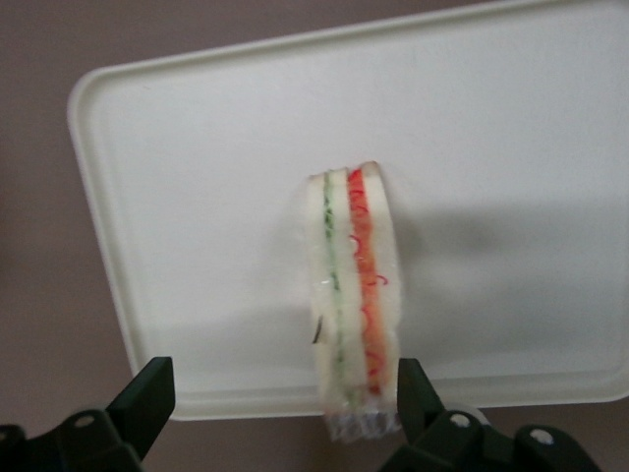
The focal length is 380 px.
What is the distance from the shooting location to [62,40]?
0.850 feet

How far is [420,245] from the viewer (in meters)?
0.26

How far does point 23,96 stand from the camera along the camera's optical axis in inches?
10.65

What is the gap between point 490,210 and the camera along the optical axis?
0.25 meters

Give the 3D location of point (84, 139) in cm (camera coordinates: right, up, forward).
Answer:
(-16.4, 7.2, 26.7)

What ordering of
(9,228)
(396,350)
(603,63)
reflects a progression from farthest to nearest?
(9,228)
(603,63)
(396,350)

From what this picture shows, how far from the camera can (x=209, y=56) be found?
0.816 ft

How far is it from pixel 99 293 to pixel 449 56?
305 mm

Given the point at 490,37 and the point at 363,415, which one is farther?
the point at 490,37

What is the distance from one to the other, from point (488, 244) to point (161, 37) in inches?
10.21

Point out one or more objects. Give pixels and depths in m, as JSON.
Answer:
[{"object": "sandwich", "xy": [352, 305], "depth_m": 0.195}]

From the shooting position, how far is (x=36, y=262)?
300 millimetres

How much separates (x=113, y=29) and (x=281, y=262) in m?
0.19

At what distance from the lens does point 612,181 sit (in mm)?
241

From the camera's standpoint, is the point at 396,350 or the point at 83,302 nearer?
the point at 396,350

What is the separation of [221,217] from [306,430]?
0.18m

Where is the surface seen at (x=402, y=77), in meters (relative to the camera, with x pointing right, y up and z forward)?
(0.054, 0.104, 0.240)

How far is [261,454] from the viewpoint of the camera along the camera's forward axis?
320mm
